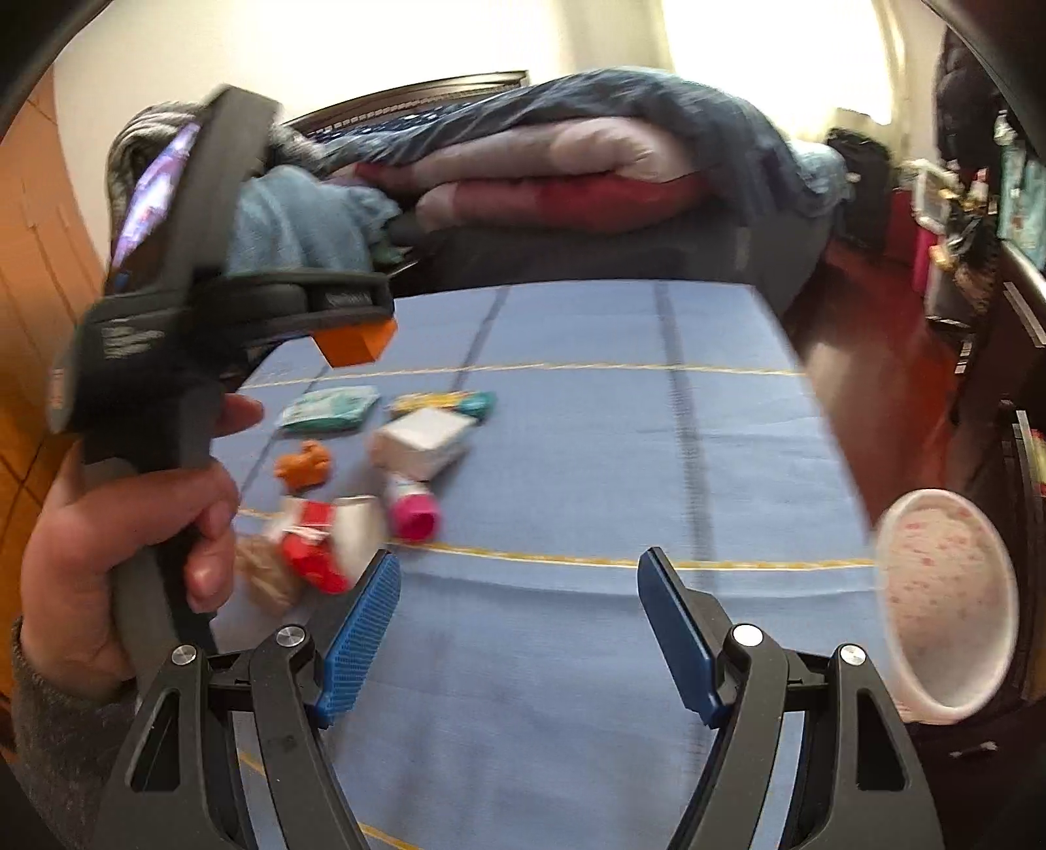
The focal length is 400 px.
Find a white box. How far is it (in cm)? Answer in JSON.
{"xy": [425, 441], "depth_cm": 21.7}
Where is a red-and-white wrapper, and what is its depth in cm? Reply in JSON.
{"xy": [317, 543], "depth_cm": 17.4}
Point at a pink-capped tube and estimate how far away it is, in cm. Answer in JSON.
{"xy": [412, 510], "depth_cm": 20.1}
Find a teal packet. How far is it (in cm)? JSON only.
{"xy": [330, 408], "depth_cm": 29.6}
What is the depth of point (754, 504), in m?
0.188
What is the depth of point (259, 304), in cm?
9.1
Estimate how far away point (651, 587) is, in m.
0.101
